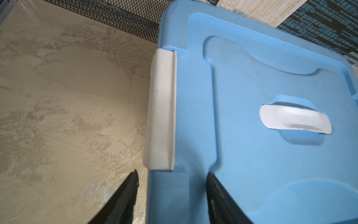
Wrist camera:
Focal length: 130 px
Q: How far is the blue lid @ <251, 77> laterally from where the fingertips are? Report lengths in cm. Use signs: + is right.
A: +8.9
Q: Still short of the blue lid @ <251, 77> after the jaws advance 3.1 centimeters straight ahead? Reply YES or NO.
A: YES
Q: In the wrist cam, what up/down offset separates the end effector's pointing axis from the blue lid @ <251, 77>? Report lengths in cm. Positive means up.
A: +5.4
